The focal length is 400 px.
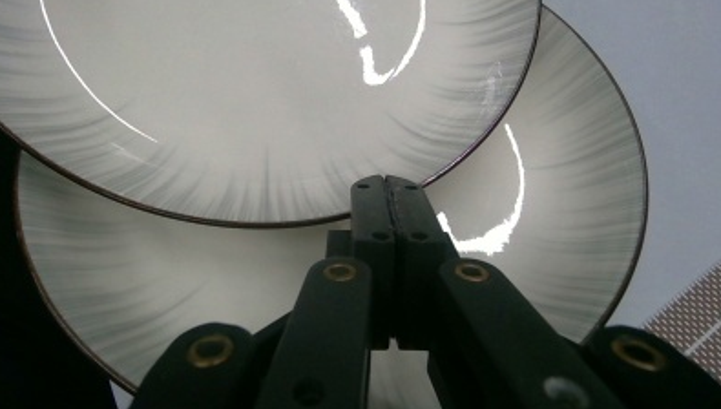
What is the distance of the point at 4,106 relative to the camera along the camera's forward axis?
102 millimetres

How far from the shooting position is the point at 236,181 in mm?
128

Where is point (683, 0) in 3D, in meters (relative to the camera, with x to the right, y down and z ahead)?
(0.175, -0.110, 0.216)

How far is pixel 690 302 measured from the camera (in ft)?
0.440

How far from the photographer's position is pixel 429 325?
0.251ft

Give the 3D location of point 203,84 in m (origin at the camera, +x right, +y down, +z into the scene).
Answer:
(-0.059, -0.045, 0.148)

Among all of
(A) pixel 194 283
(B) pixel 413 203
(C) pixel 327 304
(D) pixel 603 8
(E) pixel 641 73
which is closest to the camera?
(C) pixel 327 304

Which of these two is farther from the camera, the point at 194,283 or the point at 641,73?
the point at 641,73

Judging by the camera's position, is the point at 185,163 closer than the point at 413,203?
No

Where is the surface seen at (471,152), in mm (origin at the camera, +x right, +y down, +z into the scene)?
(34, -16, 121)

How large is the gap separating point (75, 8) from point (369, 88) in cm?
10.8

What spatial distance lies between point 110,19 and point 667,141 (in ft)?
0.729

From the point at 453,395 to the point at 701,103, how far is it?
19.4 cm

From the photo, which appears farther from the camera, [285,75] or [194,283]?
[285,75]

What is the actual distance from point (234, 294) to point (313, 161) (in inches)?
2.03

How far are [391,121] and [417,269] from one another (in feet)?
0.272

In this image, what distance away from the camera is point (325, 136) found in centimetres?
14.5

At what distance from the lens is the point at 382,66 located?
0.161 meters

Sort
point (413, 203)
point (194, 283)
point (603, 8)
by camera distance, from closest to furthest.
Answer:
point (413, 203)
point (194, 283)
point (603, 8)

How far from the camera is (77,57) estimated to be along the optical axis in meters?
0.126

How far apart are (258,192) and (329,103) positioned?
4.9 centimetres

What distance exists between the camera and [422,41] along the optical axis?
16.0cm

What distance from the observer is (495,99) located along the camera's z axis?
12.7 cm
